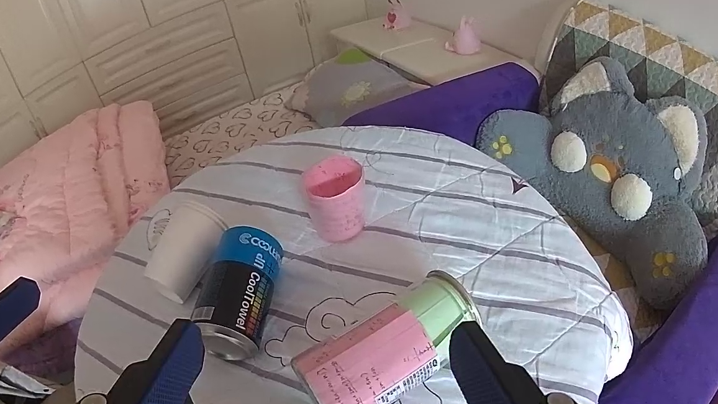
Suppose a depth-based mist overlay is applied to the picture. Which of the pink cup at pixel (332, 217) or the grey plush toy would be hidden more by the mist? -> the grey plush toy
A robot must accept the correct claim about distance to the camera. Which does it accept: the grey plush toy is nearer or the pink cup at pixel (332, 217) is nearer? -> the pink cup is nearer
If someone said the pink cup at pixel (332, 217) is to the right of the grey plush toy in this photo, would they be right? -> no
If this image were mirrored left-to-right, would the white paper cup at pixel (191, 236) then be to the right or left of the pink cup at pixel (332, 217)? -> right
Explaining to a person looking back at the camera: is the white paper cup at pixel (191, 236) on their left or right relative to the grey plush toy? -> right
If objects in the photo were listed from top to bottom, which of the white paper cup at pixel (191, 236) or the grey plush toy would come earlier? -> the grey plush toy
